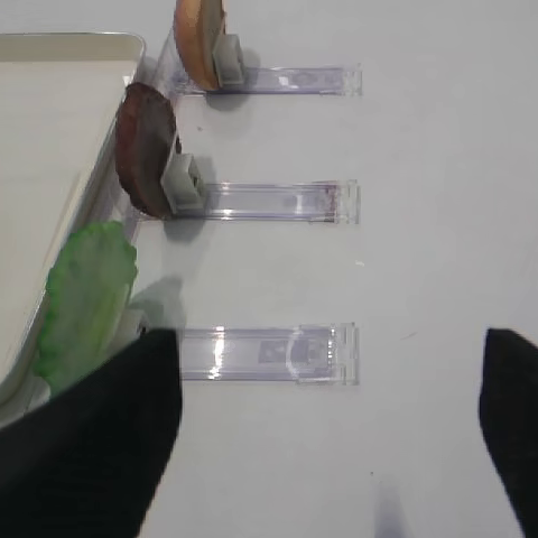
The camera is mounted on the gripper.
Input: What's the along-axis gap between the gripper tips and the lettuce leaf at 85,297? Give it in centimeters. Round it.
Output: 15 cm
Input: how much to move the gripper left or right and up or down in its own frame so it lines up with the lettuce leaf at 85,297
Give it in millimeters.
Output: 125 mm to the left, 58 mm down
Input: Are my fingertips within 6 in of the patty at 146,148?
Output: no
